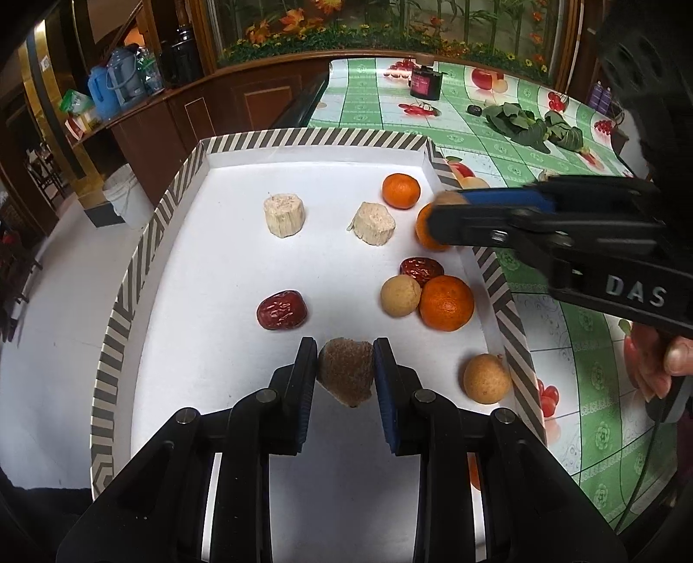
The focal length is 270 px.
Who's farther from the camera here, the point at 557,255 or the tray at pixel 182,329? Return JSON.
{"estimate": "tray at pixel 182,329"}
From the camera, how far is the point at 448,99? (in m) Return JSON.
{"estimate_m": 0.402}
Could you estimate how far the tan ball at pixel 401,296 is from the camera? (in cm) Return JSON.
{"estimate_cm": 14.4}
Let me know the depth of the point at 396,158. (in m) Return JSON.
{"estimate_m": 0.240}
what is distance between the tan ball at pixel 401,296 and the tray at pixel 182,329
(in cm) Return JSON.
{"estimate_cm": 13.5}
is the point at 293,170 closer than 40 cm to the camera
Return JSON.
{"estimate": true}
